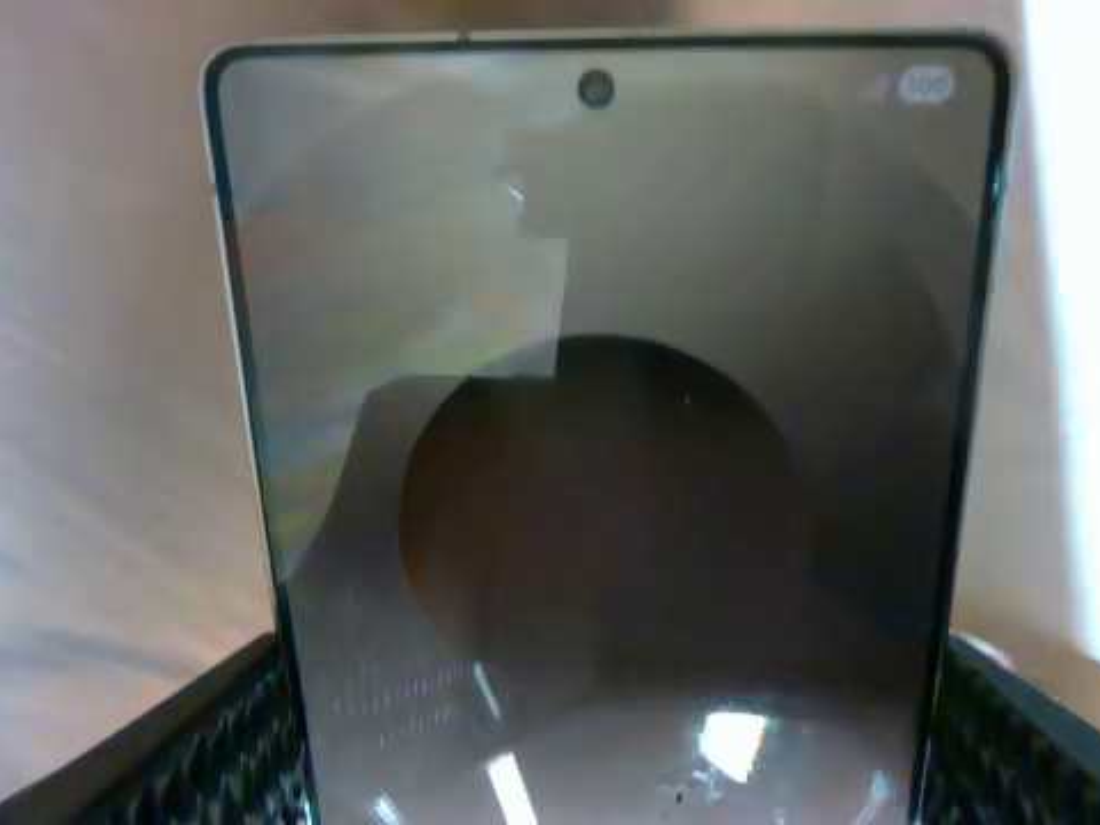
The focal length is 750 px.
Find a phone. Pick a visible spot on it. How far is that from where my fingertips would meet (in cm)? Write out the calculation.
Where the fingertips would meet: pixel (617, 678), depth ~ 9.5 cm
Phone: pixel (610, 250), depth ~ 7.5 cm
Forward = object depth - fingertip depth = 7.5 - 9.5 = -2.0 cm
Right of the fingertips ~ 0.0 cm
Down from the fingertips ~ -5.0 cm
Straight-line distance = sqrt(forward**2 + right**2 + down**2) = sqrt((-2.0)**2 + 0.0**2 + (-5.0)**2) = 5.4 cm
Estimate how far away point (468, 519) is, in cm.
8.3
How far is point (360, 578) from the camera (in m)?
0.086
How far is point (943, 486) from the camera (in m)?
0.080
